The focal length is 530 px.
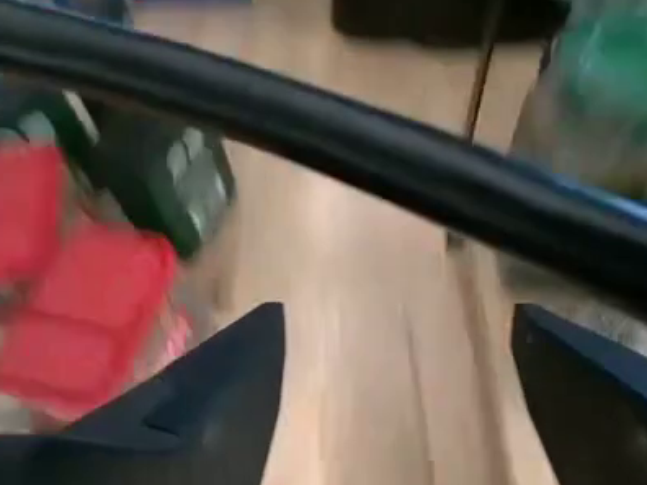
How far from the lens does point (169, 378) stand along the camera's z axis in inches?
2.89

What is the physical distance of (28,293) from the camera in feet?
0.68

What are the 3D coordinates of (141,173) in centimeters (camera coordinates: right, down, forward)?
(-7.8, -2.9, 23.0)

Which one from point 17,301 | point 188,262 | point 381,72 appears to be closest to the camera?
point 17,301

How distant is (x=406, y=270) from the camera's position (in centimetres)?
28.1

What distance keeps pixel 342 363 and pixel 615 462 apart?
19.0cm

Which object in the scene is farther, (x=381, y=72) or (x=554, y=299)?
(x=381, y=72)

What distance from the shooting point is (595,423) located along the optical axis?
7.4 centimetres

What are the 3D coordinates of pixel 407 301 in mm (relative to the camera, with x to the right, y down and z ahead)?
(43, 30, 270)

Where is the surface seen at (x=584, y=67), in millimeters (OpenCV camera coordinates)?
(70, -47, 138)

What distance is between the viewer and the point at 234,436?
75 mm

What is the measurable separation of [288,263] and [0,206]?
133 mm

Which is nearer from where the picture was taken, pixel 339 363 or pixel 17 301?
pixel 17 301

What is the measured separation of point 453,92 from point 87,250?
25.4 cm

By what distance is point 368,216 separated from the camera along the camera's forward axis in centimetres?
30.1

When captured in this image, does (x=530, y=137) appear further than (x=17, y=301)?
No

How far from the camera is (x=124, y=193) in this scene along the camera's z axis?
0.775ft

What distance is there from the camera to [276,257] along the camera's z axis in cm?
29.0

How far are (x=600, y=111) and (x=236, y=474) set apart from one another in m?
0.12

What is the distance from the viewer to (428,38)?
0.37 meters

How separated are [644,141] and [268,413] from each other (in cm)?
12.0

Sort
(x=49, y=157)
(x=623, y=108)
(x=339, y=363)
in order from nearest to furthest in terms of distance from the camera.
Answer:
(x=623, y=108) < (x=49, y=157) < (x=339, y=363)

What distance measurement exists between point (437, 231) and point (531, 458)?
12.3cm
